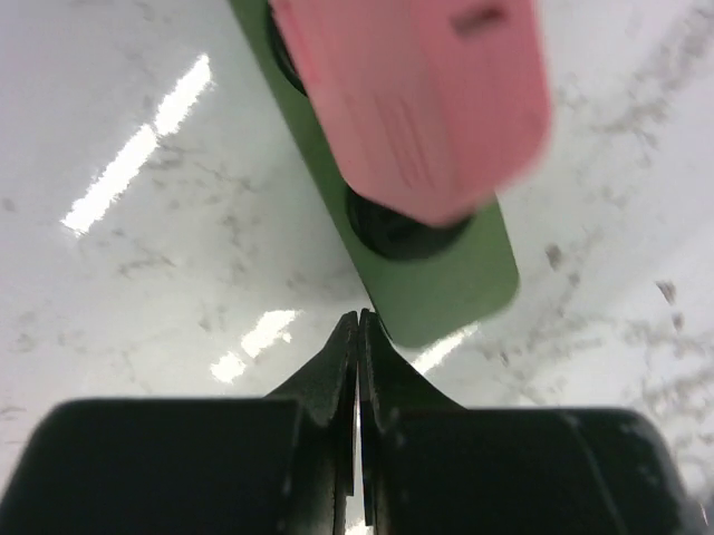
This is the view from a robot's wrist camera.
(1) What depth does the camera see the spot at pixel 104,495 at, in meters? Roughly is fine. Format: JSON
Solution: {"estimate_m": 0.03}
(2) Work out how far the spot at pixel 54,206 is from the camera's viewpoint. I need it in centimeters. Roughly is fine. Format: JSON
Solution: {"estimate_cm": 13}
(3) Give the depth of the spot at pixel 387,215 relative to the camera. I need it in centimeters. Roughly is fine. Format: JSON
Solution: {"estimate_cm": 12}
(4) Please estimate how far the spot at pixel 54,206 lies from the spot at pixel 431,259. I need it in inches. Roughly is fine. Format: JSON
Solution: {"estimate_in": 4}
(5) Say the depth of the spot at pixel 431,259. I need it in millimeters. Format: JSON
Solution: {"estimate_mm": 127}
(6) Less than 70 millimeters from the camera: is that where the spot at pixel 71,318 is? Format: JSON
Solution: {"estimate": false}
